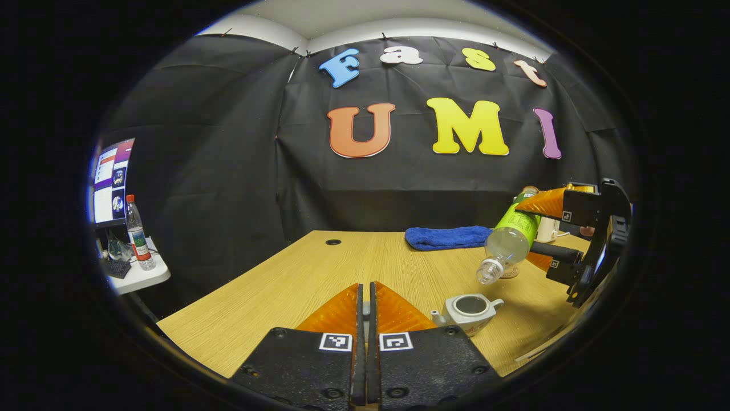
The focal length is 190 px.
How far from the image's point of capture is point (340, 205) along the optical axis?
0.773 meters

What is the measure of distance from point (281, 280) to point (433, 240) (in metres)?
0.440

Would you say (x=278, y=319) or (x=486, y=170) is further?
(x=486, y=170)

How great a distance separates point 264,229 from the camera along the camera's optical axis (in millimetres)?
751

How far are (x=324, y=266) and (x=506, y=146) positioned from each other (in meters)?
0.841

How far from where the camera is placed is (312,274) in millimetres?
376

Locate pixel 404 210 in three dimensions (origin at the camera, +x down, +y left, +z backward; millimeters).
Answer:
(2, -155, -710)

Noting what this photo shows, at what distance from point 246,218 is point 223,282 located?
35.4cm

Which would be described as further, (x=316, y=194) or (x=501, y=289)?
(x=316, y=194)

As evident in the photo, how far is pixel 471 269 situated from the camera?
0.353 m

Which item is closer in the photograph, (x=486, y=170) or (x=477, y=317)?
(x=477, y=317)

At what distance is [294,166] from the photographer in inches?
31.77

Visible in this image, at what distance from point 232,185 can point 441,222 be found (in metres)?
0.882

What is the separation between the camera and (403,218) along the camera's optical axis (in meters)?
0.717

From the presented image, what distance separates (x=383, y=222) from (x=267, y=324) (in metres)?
0.608

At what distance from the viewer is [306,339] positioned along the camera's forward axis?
0.201ft

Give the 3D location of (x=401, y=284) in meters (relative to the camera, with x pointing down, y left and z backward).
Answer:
(0.169, -0.072, -0.332)

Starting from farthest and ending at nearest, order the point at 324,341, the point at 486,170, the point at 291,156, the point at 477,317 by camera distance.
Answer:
the point at 291,156 > the point at 486,170 > the point at 477,317 > the point at 324,341

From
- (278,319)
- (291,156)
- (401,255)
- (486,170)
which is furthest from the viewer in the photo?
(291,156)

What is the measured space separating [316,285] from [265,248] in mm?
563

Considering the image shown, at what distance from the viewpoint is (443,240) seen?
520mm

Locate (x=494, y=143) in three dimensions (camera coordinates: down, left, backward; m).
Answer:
(-0.311, -0.531, -0.568)

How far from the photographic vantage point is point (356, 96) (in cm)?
72.8
